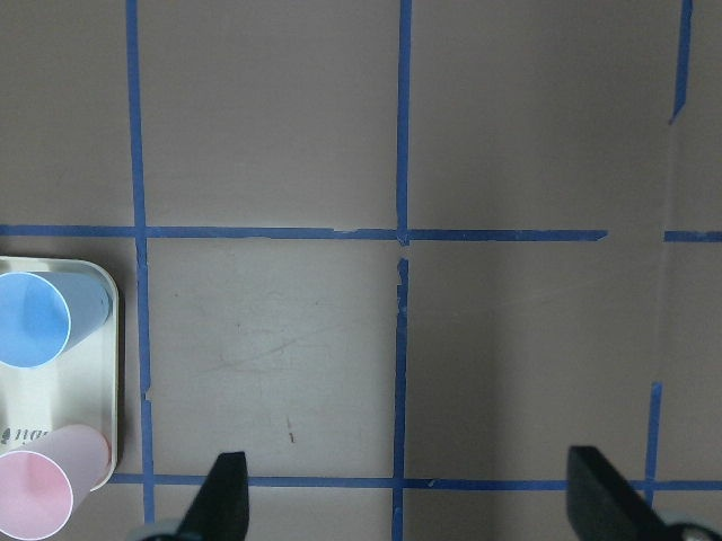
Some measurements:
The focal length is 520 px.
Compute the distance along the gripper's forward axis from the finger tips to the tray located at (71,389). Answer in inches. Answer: approx. 12.8 in
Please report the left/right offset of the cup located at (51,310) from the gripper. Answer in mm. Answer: left: 292 mm
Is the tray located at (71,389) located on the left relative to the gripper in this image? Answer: yes
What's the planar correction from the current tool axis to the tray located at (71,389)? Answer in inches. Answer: left: 11.5 in, down: 3.6 in
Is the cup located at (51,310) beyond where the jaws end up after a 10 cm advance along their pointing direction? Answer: yes
